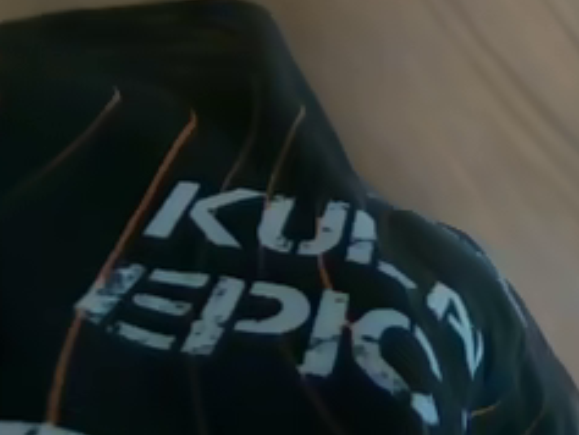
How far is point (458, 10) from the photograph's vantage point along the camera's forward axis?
41.4cm

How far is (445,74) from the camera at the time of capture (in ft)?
1.304

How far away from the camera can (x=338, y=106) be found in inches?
14.43

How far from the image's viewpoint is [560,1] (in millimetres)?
450

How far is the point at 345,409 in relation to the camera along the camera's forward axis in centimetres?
6.9

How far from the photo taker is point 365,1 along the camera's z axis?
39.1cm

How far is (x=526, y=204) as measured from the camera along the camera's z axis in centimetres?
39.3
